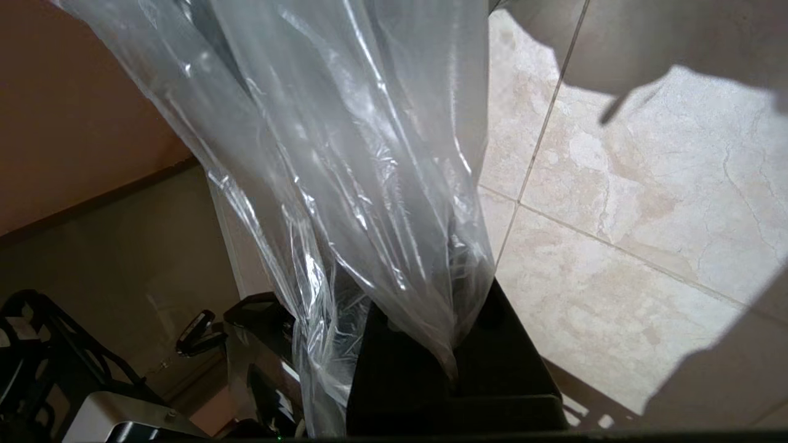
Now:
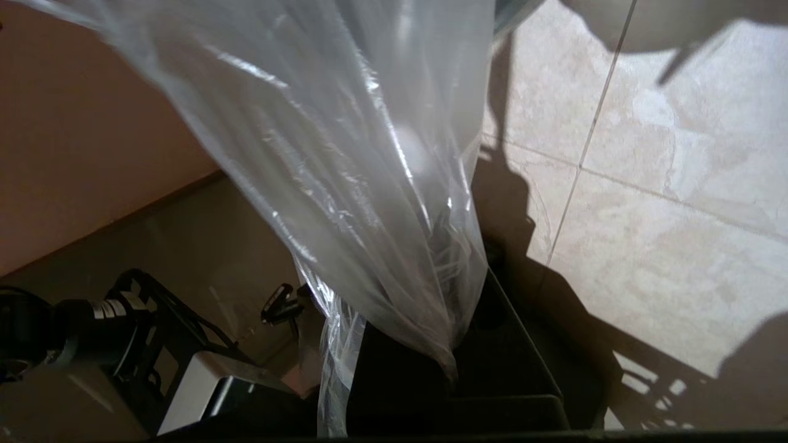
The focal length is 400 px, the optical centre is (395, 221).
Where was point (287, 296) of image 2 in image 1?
[207, 324]
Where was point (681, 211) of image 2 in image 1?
[612, 254]
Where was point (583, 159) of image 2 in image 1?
[522, 195]
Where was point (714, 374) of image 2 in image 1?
[639, 411]
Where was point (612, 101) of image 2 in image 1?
[550, 140]
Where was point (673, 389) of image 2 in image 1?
[602, 423]
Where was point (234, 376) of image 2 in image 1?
[134, 422]
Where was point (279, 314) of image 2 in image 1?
[197, 344]
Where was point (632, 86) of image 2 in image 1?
[569, 127]
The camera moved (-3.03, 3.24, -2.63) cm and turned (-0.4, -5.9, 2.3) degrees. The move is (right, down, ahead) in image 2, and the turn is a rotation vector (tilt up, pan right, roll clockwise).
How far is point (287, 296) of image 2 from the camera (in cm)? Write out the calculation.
Same point in image 1: (207, 324)
Lens distortion: small
Corrected for the turn = (207, 324) rotated by (0.4, 5.9, -2.3) degrees = (259, 323)
Parallax in x = 259 − 287 = -28 px
Pixels from centre = 259 − 395 = -136 px
Depth = (focal length × move right − pixels from centre × move ahead) / parallax = (400 × (-3.03) − (-136) × (-2.63)) / (-28) = (-1212 − 357.68) / (-28) = -1569.68 / (-28) = 56.1 cm
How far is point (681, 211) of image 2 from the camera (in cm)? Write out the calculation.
Same point in image 1: (612, 254)
Lens distortion: small
Corrected for the turn = (612, 254) rotated by (0.4, 5.9, -2.3) degrees = (670, 243)
Parallax in y = 243 − 211 = 32 px
Pixels from centre = 243 − 221 = 22 px
Depth = (focal length × move down − pixels from centre × move ahead) / parallax = (400 × 3.24 − 22 × (-2.63)) / 32 = (1296 − (-57.86)) / 32 = 1353.86 / 32 = 42.3 cm
